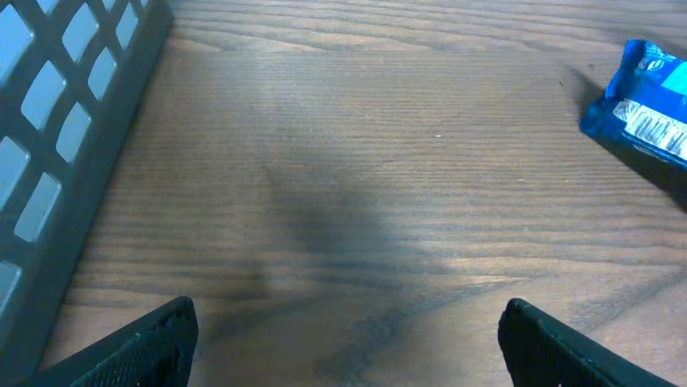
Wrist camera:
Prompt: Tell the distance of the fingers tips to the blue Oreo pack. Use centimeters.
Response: 24.2 cm

